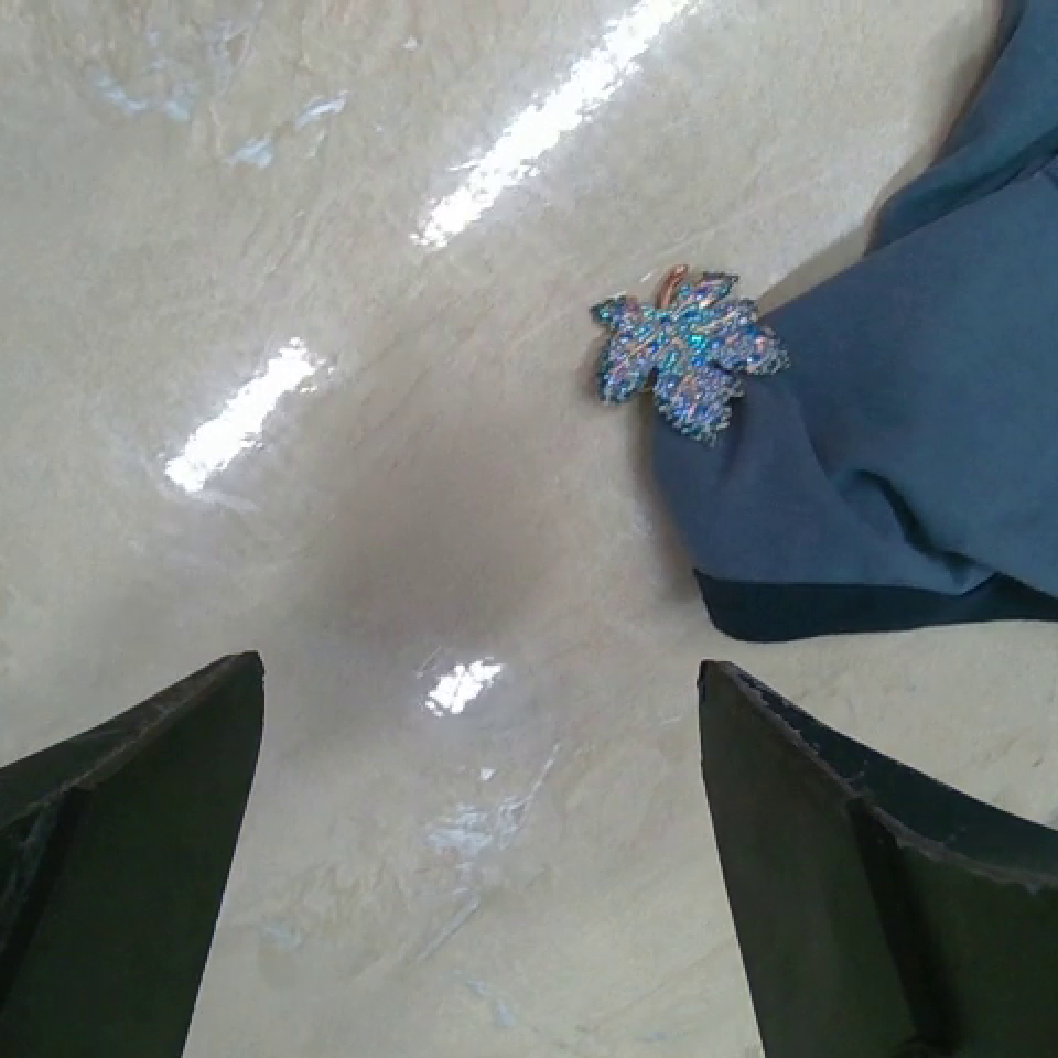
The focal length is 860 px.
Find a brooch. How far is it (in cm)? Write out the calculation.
Location: (688, 364)
Edge pixels: (621, 296), (735, 397)
Size in the image = sqrt((735 - 621)^2 + (397 - 296)^2) = 152 px
Physical size: about 3.5 cm
Distance = focal length * physical size / size in the image = 860 * 3.5 / 152 = 19.8 cm
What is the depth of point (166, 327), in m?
0.189
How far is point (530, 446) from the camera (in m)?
0.202
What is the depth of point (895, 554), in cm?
18.3
